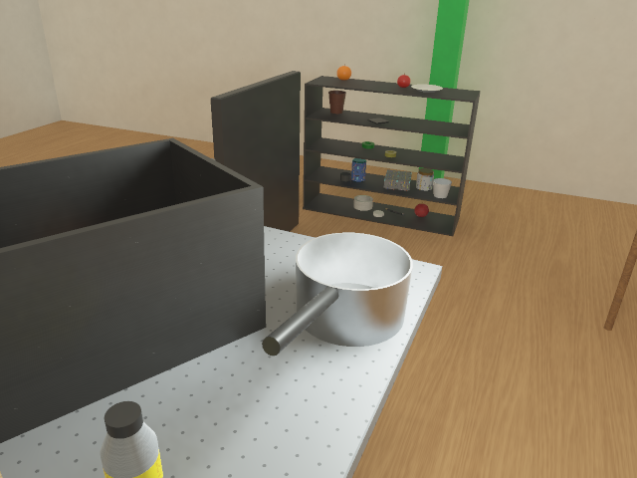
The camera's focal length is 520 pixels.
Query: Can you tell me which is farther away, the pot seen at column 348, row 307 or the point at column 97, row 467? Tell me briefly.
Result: The pot seen at column 348, row 307 is further.
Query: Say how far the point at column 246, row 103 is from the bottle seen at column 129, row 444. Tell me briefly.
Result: That's roughly 165.3 cm.
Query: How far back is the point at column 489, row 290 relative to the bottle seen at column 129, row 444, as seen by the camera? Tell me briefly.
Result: About 170.3 cm further away.
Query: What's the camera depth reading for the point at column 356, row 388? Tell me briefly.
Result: Close to 65.9 cm.
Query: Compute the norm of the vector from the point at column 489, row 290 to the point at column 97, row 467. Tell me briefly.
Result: The distance is about 185.1 cm.
